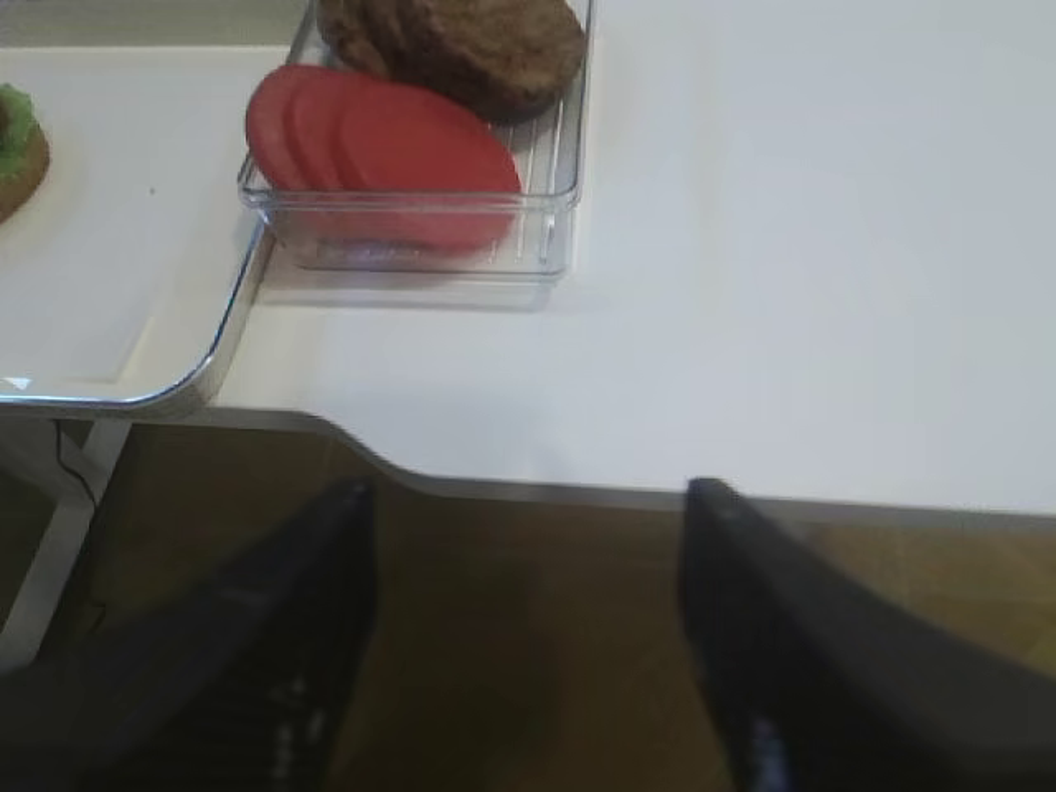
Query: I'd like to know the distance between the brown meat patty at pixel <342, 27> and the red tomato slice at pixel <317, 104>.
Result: roughly 2 inches
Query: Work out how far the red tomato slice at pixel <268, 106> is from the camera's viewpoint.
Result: roughly 13 inches
